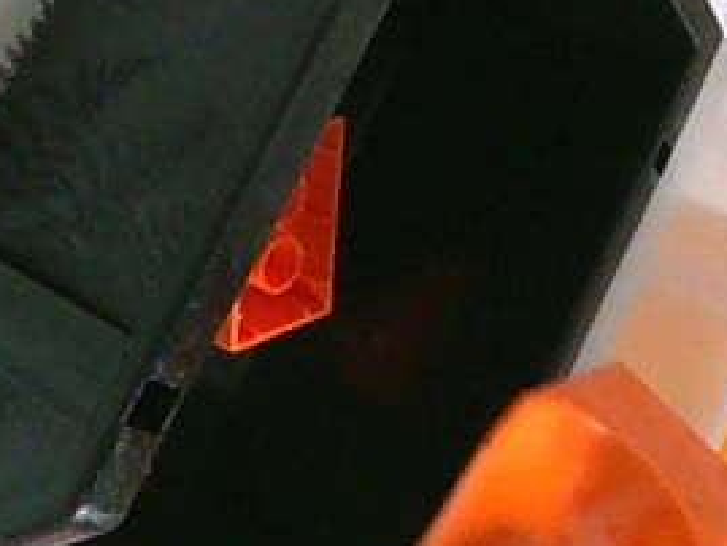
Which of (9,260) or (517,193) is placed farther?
(517,193)

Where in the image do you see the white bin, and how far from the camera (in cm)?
(717, 252), 34.1 cm

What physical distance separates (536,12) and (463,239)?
0.192ft

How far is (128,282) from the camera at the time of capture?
0.490ft

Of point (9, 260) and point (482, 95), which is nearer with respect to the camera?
point (9, 260)

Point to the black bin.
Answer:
[125,55]

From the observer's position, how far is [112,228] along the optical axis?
0.158 m

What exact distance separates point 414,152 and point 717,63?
7.4 centimetres

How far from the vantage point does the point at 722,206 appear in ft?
1.087

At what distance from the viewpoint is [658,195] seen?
240 millimetres

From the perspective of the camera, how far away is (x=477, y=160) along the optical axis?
252 millimetres

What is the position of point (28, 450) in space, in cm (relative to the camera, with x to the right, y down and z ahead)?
(-4.6, 2.4, 14.4)

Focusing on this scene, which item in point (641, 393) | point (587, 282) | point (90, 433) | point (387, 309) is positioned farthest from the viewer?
point (387, 309)

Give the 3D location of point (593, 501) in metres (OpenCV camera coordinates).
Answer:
(0.031, 0.031, 0.146)

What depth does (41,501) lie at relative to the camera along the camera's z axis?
13.6 centimetres

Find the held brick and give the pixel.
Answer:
(585, 520)

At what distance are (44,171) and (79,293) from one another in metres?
0.031

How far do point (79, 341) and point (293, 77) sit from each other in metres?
0.046

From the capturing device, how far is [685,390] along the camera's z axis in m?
0.336

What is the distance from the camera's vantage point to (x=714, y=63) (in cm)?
24.2
